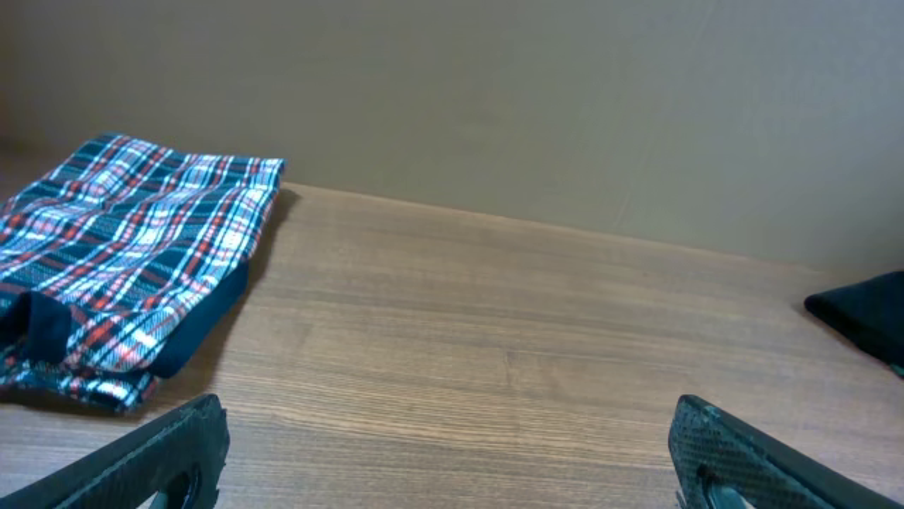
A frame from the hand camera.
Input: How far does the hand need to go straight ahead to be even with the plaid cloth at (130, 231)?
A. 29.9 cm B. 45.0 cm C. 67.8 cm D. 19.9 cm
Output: A
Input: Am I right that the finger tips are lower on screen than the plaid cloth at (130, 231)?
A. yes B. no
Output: A
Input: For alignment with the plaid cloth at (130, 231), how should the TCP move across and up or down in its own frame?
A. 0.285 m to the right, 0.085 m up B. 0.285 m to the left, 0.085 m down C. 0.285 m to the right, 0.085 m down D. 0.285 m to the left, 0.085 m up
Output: B
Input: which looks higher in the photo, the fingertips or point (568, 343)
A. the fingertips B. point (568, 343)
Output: B
